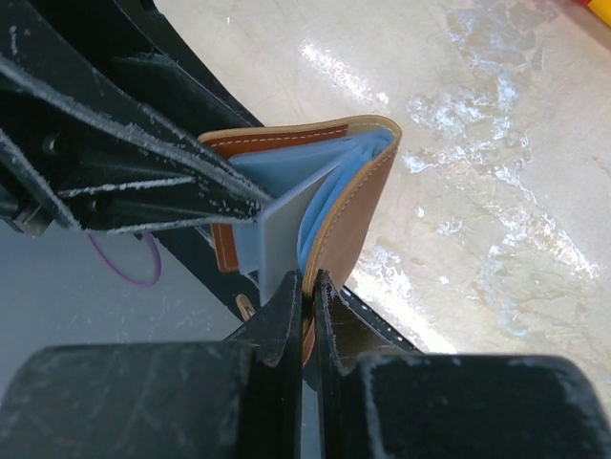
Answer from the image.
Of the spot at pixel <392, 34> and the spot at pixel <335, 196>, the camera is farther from the spot at pixel <392, 34>.
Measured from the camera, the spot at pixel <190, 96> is 14 cm away.
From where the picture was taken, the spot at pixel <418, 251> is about 37 cm away.
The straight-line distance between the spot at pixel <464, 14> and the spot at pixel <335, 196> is 30 cm.
